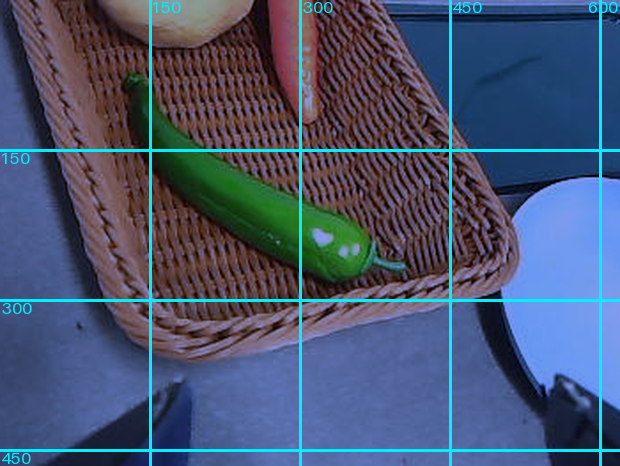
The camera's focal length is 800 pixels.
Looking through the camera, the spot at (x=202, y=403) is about 35.4 cm away.
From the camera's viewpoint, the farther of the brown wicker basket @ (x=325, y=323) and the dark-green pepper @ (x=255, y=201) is the dark-green pepper.
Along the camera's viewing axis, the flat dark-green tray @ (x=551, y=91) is 55.5 cm out.
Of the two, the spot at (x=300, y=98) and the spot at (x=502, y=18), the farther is the spot at (x=502, y=18).
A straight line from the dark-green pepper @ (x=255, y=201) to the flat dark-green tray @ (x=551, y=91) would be 27.9 cm long.
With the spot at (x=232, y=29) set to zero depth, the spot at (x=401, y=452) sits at -11.6 cm.
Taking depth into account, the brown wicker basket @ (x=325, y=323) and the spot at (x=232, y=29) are 22.7 cm apart.
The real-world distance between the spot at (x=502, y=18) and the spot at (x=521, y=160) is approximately 14.1 cm.
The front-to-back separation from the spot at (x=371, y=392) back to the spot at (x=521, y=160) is 12.3 cm.
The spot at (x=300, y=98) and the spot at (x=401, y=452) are 19.6 cm apart.
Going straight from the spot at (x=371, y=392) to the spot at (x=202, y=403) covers 7.9 cm.
